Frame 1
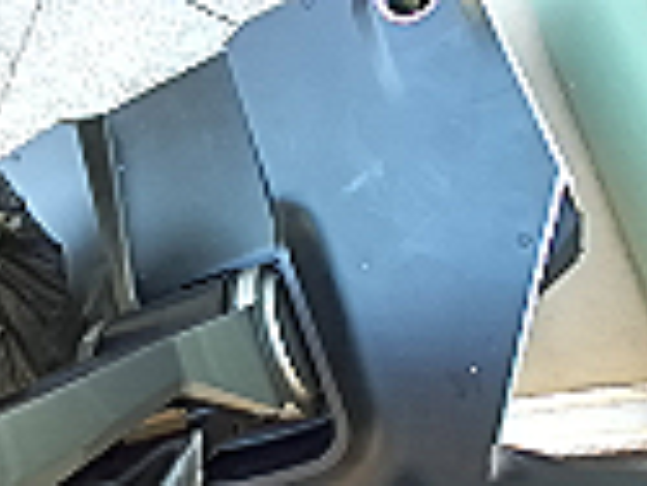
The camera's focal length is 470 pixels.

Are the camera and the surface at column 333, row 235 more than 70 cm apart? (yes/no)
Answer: No
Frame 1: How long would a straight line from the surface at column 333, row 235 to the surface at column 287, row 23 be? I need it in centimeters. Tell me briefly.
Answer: Just about 21.4 cm.
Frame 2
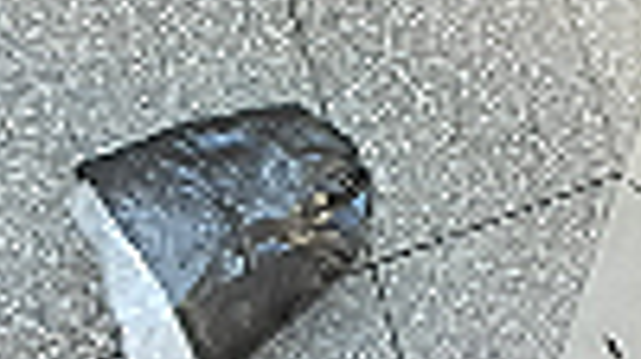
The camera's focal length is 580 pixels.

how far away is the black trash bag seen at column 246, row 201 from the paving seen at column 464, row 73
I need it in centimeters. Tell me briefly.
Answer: roughly 53.9 cm
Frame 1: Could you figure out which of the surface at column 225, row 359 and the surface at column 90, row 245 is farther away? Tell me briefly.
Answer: Looks like the surface at column 90, row 245.
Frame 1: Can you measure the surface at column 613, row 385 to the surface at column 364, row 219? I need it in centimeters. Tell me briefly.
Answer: Best guess: 44.4 cm.
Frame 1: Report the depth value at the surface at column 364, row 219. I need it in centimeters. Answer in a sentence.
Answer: The camera is 39.5 cm from the surface at column 364, row 219.
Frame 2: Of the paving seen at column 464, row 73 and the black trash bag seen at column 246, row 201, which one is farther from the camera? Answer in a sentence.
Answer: The paving is more distant.
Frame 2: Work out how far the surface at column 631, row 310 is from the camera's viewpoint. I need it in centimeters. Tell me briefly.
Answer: Looks like 110.8 cm.
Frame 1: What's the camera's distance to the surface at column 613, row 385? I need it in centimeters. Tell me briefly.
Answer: Estimated at 62.0 cm.
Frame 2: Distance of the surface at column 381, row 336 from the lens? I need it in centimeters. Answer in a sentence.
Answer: It's 93.0 cm away.
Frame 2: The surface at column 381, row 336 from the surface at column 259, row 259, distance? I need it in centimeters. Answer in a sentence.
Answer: It's about 30.6 cm.
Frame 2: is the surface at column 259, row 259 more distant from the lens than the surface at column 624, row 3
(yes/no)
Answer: No
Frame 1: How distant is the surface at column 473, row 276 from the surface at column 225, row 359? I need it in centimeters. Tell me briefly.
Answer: About 19.7 cm.
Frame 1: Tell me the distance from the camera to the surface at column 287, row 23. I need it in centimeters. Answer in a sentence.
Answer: It's 44.6 cm away.
